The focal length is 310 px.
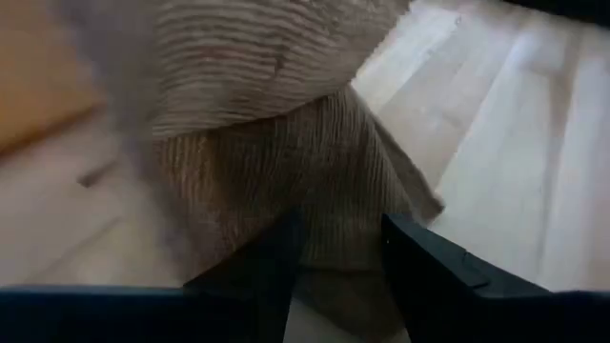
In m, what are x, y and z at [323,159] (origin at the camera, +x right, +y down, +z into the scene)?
(0.006, -0.005, 0.109)

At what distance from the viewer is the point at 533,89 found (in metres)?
0.167

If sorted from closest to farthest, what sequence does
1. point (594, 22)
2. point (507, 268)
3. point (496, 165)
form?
point (507, 268) → point (496, 165) → point (594, 22)

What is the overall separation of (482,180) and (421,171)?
0.025 metres

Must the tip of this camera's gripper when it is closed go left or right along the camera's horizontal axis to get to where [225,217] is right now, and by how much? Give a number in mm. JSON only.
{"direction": "left", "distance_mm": 37}

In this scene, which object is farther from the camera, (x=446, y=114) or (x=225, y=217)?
(x=446, y=114)

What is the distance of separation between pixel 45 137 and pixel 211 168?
0.079 metres

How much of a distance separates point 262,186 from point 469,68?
0.145 metres

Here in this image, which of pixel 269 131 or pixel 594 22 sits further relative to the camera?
pixel 594 22

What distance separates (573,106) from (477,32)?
8.1 centimetres

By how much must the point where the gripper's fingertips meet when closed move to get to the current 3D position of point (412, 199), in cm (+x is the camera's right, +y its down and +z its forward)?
(2.8, -1.0, 0.2)

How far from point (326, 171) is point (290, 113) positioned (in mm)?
24

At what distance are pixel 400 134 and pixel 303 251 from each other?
70mm

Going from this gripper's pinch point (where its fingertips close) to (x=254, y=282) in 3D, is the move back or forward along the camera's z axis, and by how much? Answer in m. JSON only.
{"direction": "back", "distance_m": 0.049}

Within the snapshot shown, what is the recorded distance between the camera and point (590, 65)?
0.189 m

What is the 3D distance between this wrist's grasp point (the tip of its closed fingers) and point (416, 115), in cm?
7.1

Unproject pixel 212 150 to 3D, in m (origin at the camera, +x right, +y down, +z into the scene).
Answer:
(-0.032, -0.008, 0.103)

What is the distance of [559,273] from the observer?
9.8 centimetres

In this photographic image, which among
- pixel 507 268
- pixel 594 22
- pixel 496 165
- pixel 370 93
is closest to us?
pixel 507 268

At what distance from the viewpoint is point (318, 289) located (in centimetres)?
9.2

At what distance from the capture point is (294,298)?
0.090m

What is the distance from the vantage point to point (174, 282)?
9.0 cm

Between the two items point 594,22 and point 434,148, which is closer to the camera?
point 434,148

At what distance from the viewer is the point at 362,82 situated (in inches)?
6.26

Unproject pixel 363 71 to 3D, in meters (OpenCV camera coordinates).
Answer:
(0.030, -0.055, 0.166)

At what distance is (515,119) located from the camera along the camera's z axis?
14.8 centimetres

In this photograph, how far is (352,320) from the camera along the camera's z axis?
0.285 ft
